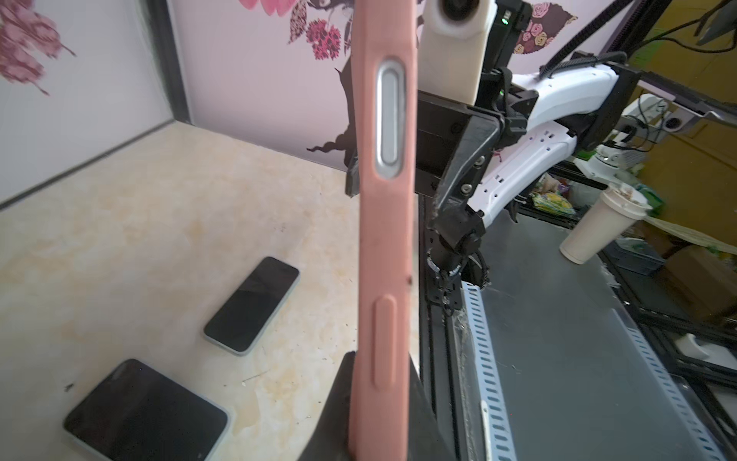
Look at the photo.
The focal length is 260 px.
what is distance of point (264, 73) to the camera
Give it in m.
That's 0.681 m.
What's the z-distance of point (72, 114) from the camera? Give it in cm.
The camera is 52.2 cm from point (72, 114).
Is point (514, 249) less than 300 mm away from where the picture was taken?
no
